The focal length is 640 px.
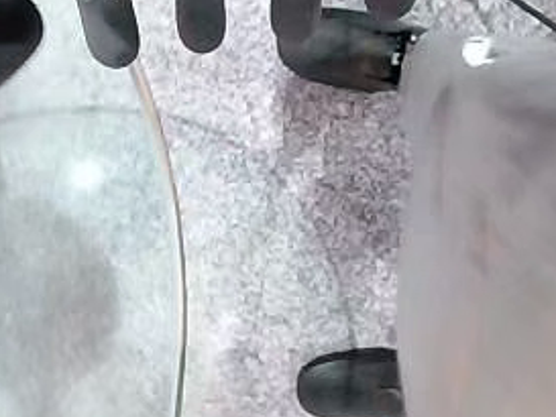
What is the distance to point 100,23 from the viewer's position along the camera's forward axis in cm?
13.6

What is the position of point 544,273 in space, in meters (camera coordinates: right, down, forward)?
(0.039, 0.010, 0.100)

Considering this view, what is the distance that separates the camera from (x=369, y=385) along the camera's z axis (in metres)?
0.65

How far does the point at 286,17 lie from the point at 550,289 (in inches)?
4.29

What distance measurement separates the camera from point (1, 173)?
0.65m

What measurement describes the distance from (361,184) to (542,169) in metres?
0.51

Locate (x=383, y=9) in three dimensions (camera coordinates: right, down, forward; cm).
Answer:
(2.8, -5.4, 17.5)

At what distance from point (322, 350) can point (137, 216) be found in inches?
9.33

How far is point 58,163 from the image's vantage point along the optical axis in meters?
0.65

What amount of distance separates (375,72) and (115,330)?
1.258ft

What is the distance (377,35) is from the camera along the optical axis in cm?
56.7

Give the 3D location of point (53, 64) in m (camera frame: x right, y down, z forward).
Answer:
(-0.222, -0.143, 0.620)

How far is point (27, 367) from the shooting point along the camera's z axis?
712 millimetres

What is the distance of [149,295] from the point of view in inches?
26.69

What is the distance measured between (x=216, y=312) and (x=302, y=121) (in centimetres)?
22.0

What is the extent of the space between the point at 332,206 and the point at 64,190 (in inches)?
10.88

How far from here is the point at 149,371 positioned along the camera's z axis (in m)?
0.70

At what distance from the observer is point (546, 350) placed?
0.390ft
